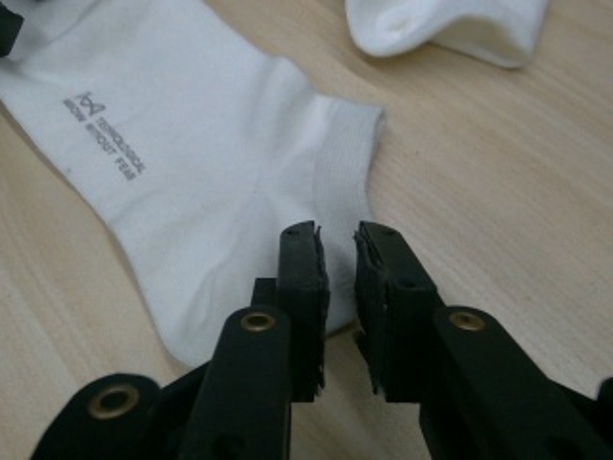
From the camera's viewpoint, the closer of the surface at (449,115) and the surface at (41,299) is the surface at (41,299).
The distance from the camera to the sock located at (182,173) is 12.1 cm.
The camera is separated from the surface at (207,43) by 15.5 cm.
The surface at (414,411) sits 10.5 cm from the camera.
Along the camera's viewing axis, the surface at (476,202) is 12.9 cm out.
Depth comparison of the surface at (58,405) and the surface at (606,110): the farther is the surface at (606,110).
